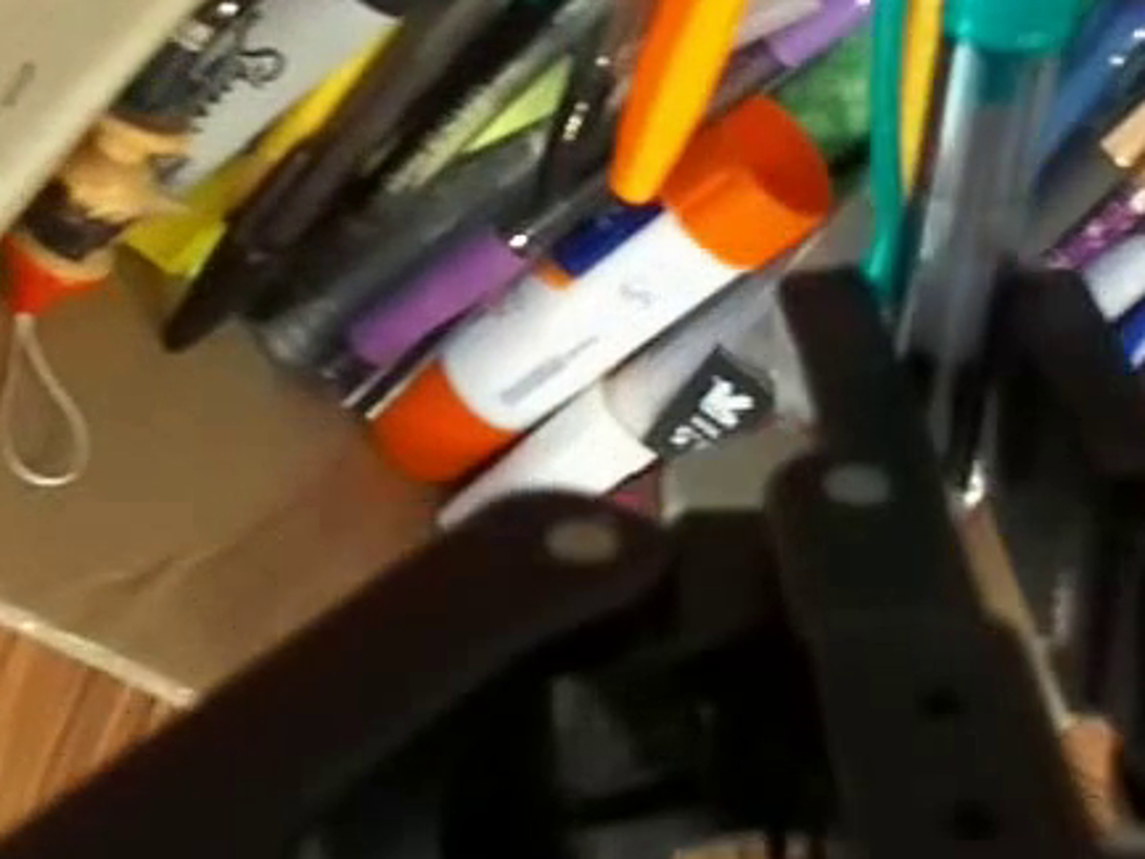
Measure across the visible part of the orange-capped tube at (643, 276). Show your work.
Actual size ~ 10.7 cm
Edge pixels: (406, 474), (811, 138)
Size in the image = sqrt((811 - 406)**2 + (474 - 138)**2) = 526 px
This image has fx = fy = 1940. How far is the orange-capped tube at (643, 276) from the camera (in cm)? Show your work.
Depth = focal length * actual size / size in the image = 1940 * 10.7 / 526 = 39.5 cm
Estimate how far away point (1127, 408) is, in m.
0.14
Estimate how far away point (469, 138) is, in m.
0.35
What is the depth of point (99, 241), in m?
0.32
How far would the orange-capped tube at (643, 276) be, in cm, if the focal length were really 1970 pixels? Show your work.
Depth = focal length * actual size / size in the image = 1970 * 10.7 / 526 = 40.1 cm
